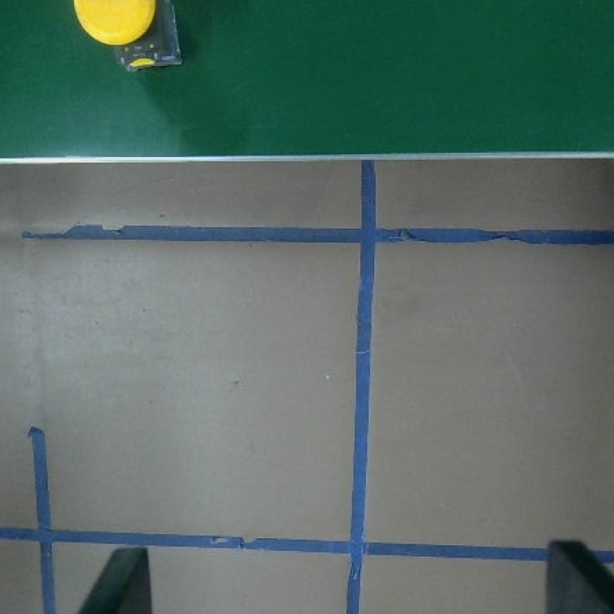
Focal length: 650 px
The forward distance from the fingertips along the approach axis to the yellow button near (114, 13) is 19.4 cm.
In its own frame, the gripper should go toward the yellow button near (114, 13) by 10.5 cm left and 19.5 cm up.
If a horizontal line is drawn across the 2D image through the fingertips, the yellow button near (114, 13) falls above it.
